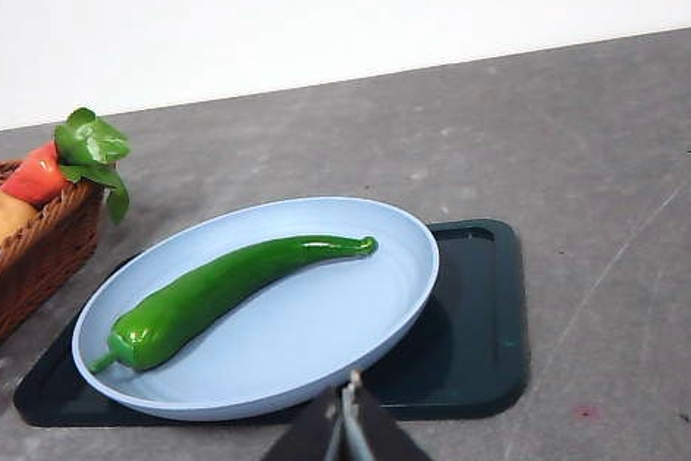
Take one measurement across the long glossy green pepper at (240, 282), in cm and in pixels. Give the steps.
Real span ≈ 15.7 cm
Edge pixels: (90, 362), (331, 235)
Span in pixels = √((331 − 90)² + (362 − 235)²) = 272 px
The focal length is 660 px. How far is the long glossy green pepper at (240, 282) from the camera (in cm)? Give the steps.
Distance = focal length × real span ÷ span in pixels = 660 × 15.7 ÷ 272 = 38.1 cm
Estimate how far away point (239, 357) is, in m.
0.350
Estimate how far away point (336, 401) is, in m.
0.119
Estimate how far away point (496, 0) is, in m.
0.663
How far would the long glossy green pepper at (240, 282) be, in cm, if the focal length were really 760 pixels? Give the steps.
Distance = focal length × real span ÷ span in pixels = 760 × 15.7 ÷ 272 = 43.9 cm
